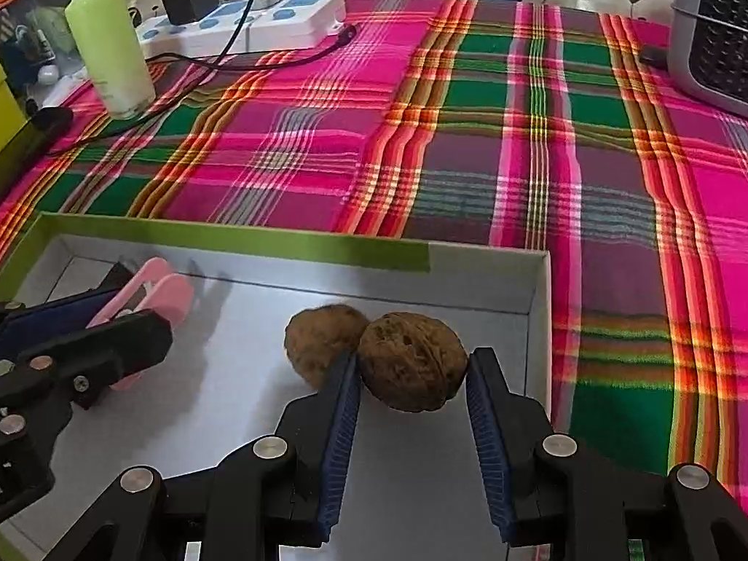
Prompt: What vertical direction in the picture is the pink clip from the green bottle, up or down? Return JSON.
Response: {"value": "down"}

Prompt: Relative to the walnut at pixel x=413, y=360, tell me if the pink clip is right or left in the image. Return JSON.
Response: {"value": "left"}

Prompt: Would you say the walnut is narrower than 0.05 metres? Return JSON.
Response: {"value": true}

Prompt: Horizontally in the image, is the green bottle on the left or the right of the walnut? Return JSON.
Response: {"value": "left"}

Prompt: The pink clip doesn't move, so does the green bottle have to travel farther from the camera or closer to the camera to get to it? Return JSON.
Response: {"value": "closer"}

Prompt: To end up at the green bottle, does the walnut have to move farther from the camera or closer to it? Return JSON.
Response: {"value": "farther"}

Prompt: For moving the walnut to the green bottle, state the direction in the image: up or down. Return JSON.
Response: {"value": "up"}

